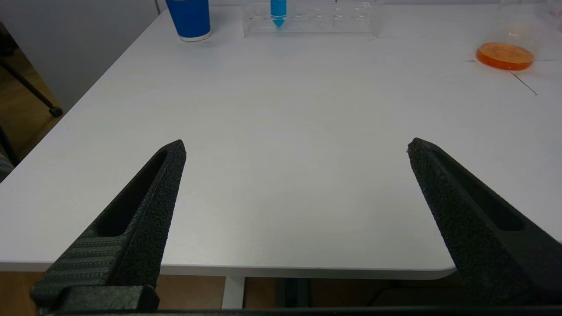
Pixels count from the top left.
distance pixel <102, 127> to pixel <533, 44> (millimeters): 654
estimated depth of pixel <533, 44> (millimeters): 436
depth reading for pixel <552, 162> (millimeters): 330
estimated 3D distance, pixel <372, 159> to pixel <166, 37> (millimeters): 463
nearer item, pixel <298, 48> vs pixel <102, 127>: pixel <102, 127>
